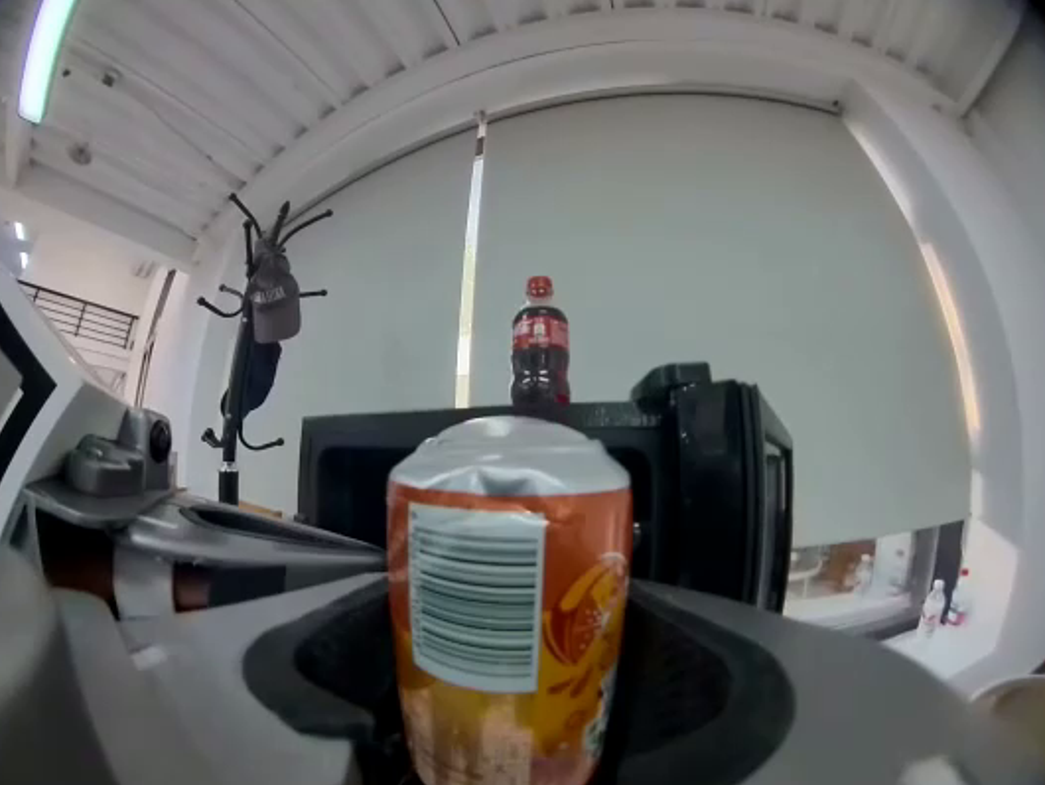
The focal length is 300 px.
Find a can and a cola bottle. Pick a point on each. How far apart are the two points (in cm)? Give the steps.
Can: at (509, 513), depth ≈ 5.3 cm
Cola bottle: at (539, 330), depth ≈ 28.3 cm
Gap in the image plane ≈ 12.0 cm
Depth gap = 28.3 − 5.3 = 23.0 cm
Straight-line distance = √(gap in the image plane² + depth gap²) = √(12.0² + 23.0²) = 25.9 cm
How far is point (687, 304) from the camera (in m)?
0.698
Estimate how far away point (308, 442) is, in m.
0.292
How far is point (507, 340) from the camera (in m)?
0.857
